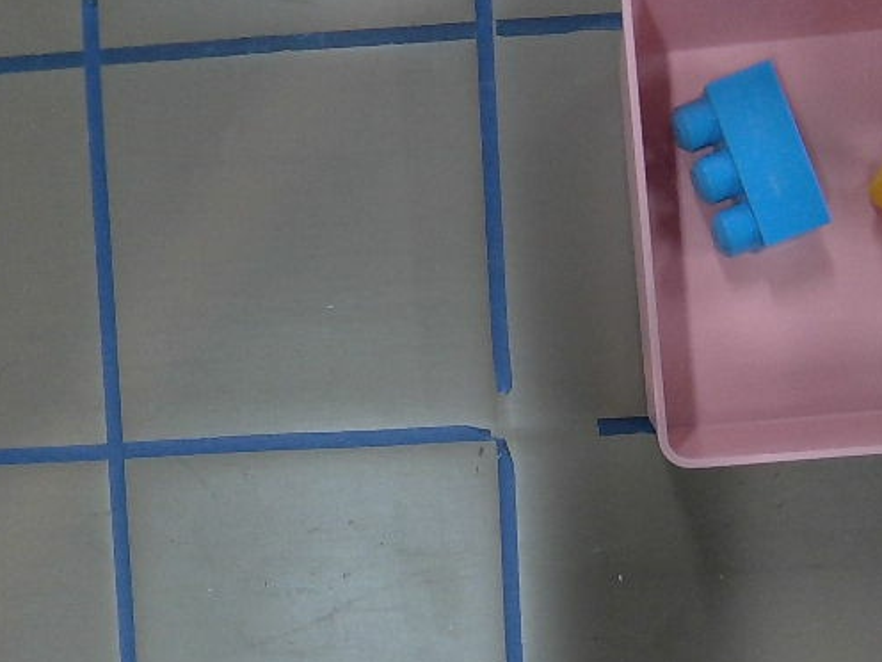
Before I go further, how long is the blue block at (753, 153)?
9.4cm
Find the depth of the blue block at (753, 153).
44.9cm
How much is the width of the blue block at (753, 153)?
6.0cm
